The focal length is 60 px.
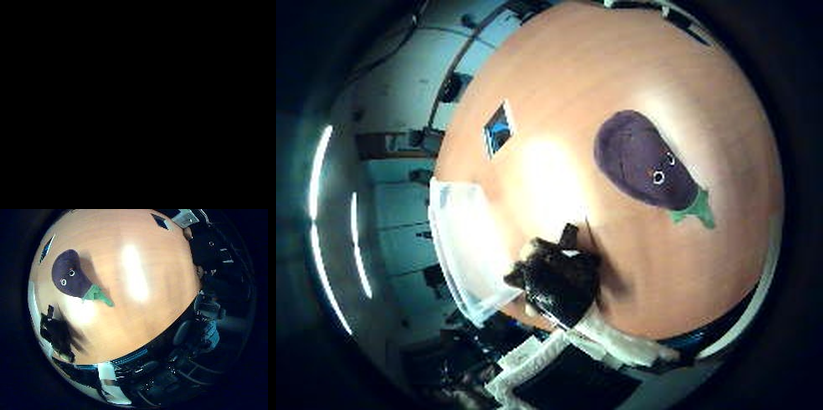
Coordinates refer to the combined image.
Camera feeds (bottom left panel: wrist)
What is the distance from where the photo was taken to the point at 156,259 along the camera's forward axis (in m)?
0.238

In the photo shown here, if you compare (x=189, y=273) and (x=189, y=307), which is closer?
(x=189, y=273)

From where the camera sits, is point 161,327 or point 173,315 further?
point 173,315

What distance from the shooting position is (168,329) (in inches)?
50.28

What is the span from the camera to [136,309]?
22.0 centimetres

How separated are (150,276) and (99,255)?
191 mm

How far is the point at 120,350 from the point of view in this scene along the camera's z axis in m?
0.203

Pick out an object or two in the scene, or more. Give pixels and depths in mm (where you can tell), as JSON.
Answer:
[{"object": "purple eggplant plush toy", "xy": [70, 274]}, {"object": "wooden table", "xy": [142, 293], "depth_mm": 224}]

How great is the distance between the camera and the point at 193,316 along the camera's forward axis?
119.4cm

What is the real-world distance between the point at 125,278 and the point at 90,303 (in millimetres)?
135

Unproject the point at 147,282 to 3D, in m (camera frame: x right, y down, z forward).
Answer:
(0.021, -0.043, 0.229)

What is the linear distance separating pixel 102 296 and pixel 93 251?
15.0 centimetres

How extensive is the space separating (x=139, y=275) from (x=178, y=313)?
322 mm

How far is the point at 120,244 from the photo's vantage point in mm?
171

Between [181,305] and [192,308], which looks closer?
[181,305]

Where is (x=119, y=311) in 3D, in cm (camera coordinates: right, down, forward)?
(-7.4, 5.5, 19.3)

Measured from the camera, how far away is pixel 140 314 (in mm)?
229

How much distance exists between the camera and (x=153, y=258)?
0.232 metres
